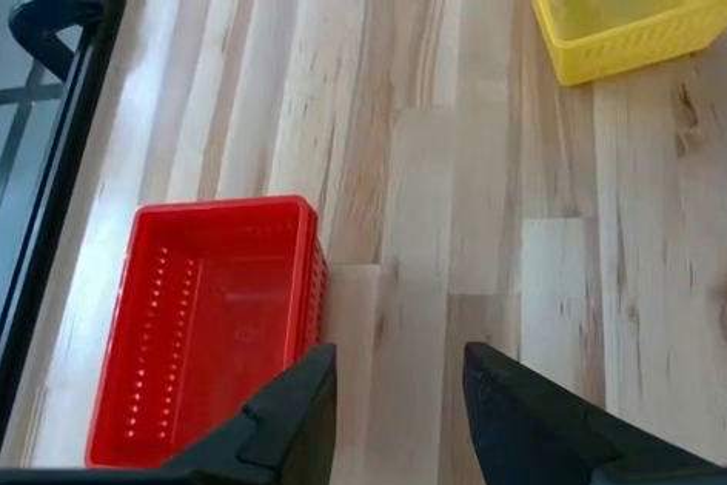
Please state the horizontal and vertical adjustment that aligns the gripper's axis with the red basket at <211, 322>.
left: 11.1 centimeters, down: 8.5 centimeters
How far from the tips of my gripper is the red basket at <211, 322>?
25.1 centimeters
